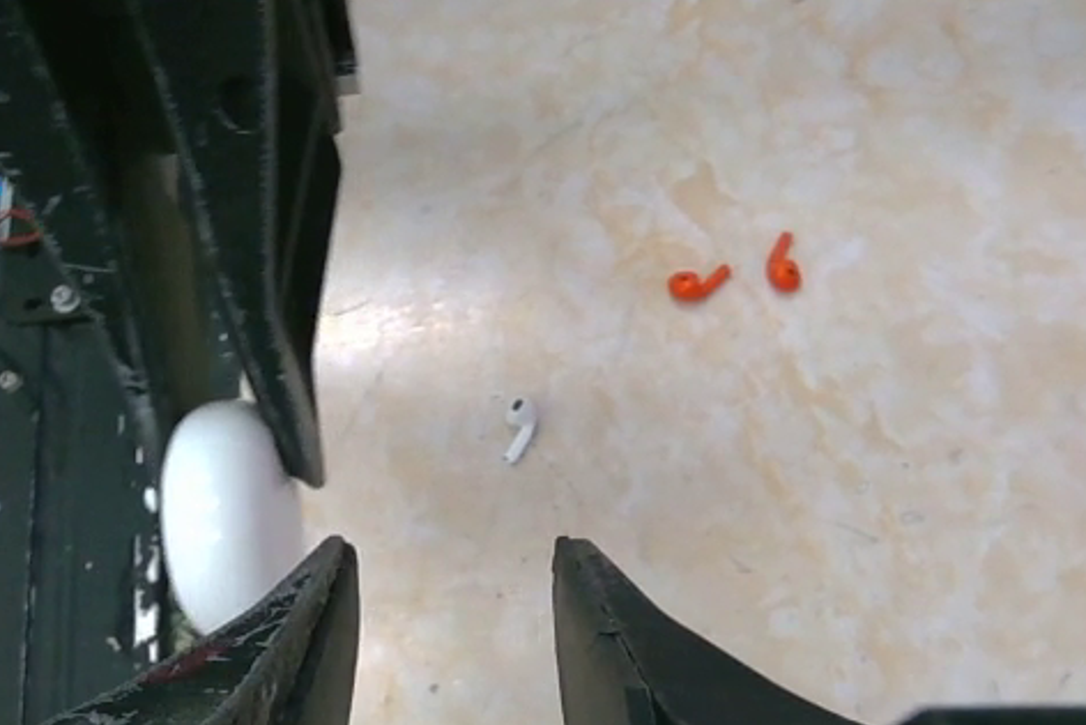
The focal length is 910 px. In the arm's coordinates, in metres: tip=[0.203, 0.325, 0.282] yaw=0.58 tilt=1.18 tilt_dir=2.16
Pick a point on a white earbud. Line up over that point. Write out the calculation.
White earbud: at (523, 413)
Spot straight below the gripper: (494, 660)
Gap right in the image: about 0.014 m
Gap up in the image: about 0.115 m
Image right, in the arm's axes = (cos(yaw), sin(yaw)) = (cos(0.58), sin(0.58)) = (0.836, 0.548)
Image up, in the arm's axes = (-sin(yaw), cos(yaw)) = (-0.548, 0.836)
Move = gap right * image right + gap up * image up = 0.014 * (0.836, 0.548) + 0.115 * (-0.548, 0.836) = (-0.051, 0.104) m
Goal = tip + move = (0.203, 0.325) + (-0.051, 0.104) = (0.152, 0.429) m
Length of the move = sqrt((-0.051)^2 + 0.104^2) = 0.116 m
Already lined up (within 0.02 m)? 0.116 >= 0.02, so no
